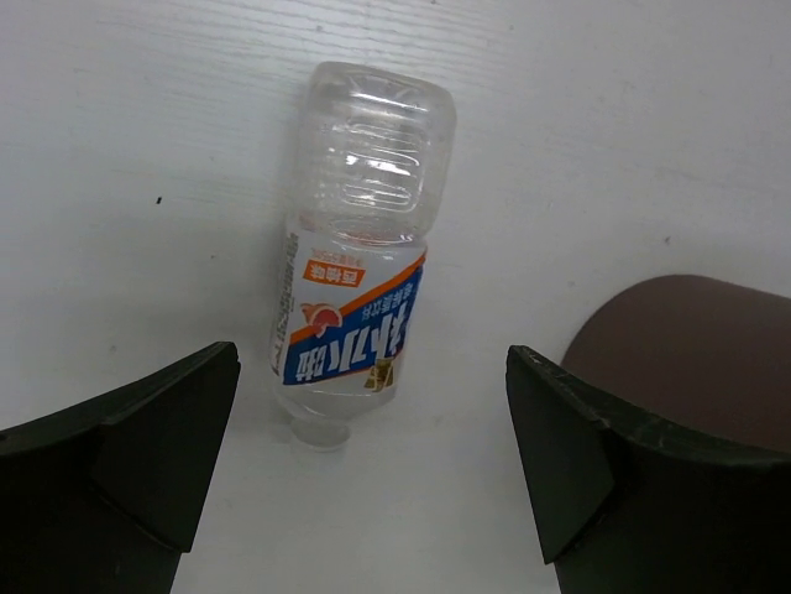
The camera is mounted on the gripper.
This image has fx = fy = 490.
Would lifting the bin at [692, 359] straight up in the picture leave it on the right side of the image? yes
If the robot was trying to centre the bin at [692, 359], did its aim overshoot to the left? yes
